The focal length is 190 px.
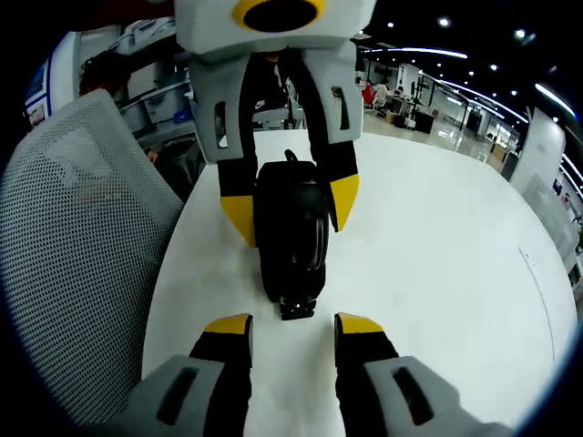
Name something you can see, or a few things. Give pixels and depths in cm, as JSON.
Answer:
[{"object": "tape measure", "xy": [290, 242], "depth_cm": 11.6}]

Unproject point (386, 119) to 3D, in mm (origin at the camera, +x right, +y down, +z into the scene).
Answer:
(2006, -2302, 3416)

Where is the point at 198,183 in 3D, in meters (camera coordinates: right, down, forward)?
(-0.148, -0.063, 0.263)

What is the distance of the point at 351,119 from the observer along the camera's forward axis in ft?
0.326

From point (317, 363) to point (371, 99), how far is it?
5310 millimetres

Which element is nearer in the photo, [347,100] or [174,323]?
[347,100]

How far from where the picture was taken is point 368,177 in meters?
0.285

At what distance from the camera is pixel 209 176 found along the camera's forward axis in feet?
0.912

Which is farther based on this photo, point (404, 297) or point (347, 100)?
point (404, 297)

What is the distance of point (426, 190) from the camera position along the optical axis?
274 millimetres

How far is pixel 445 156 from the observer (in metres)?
0.447

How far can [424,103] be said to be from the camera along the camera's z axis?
11.178 ft

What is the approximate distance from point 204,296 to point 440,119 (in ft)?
20.551

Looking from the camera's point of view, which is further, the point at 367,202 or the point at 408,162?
the point at 408,162

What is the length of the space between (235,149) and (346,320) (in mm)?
117

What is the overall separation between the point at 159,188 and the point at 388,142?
51.3cm

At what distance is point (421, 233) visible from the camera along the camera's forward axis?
0.659ft

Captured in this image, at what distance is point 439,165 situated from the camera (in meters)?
0.374
